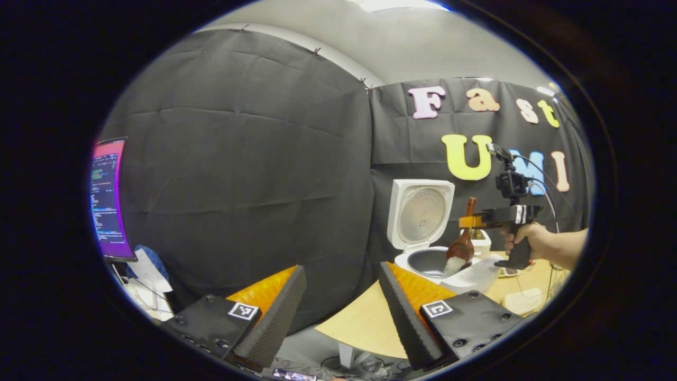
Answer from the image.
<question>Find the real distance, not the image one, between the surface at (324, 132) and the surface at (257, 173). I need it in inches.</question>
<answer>18.8 inches</answer>
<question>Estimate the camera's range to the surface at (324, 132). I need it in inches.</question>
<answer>35.4 inches</answer>
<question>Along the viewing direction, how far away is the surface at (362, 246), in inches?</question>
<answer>44.8 inches</answer>
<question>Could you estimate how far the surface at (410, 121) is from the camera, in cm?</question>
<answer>105.8 centimetres</answer>
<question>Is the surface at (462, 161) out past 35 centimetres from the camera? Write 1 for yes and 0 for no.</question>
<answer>1</answer>
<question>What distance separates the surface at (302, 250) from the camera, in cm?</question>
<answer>80.3 centimetres</answer>
